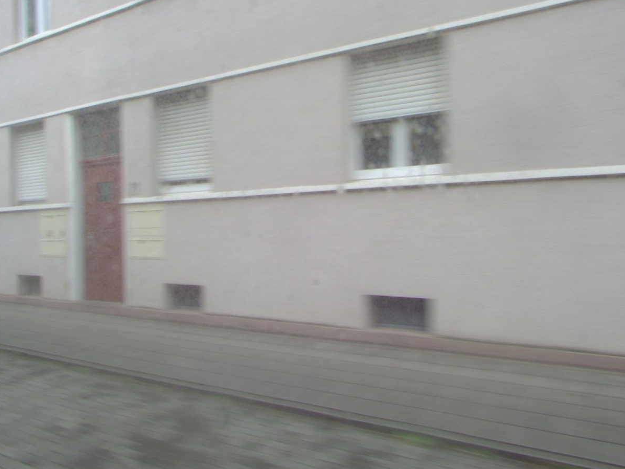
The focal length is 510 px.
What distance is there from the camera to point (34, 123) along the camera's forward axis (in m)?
9.79

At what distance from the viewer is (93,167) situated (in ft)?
29.3

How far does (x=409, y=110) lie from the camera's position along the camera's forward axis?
594 cm

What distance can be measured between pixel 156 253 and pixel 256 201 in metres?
2.04

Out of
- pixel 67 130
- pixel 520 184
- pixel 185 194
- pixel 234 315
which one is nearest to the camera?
pixel 520 184

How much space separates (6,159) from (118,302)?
403 centimetres

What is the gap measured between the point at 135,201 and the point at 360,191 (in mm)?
3912

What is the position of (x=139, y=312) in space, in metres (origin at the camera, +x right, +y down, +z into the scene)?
(-2.73, 1.18, 8.01)

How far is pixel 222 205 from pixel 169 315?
1852 mm

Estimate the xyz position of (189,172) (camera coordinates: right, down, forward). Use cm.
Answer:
(-185, -90, 772)

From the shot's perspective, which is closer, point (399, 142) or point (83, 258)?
point (399, 142)

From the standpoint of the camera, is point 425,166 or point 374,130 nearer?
point 425,166

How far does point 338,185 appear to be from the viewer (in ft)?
20.5

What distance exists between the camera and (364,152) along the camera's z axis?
676 centimetres

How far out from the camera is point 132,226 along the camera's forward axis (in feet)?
26.7

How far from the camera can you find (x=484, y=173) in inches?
213

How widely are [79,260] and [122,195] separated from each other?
5.06ft

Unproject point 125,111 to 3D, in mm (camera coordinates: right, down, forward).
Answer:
(-3011, -1902, 8198)

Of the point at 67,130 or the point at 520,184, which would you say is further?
the point at 67,130

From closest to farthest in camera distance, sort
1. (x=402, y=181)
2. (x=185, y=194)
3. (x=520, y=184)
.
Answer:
(x=520, y=184), (x=402, y=181), (x=185, y=194)

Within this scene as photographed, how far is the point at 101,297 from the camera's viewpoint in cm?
884

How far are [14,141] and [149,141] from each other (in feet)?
12.7

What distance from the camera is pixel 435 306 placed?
18.4ft
